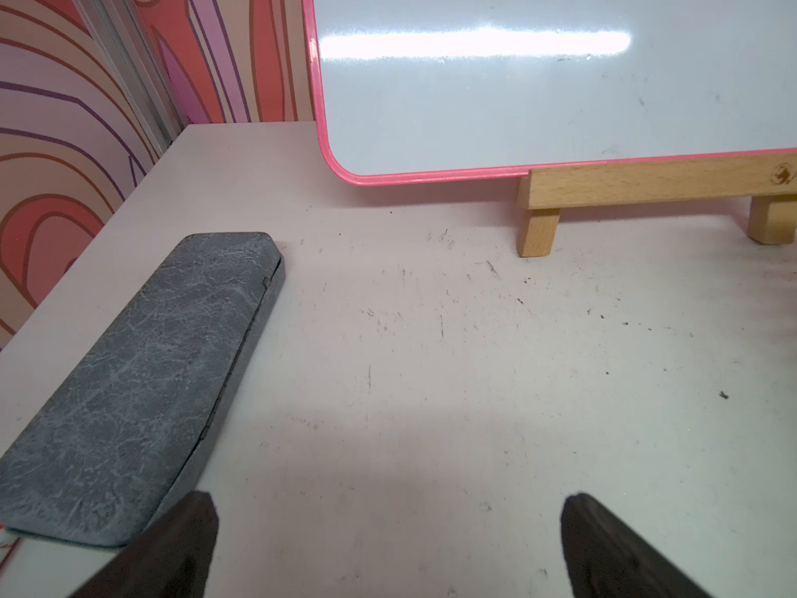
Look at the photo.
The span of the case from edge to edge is 3 in.
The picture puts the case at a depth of 6 in.
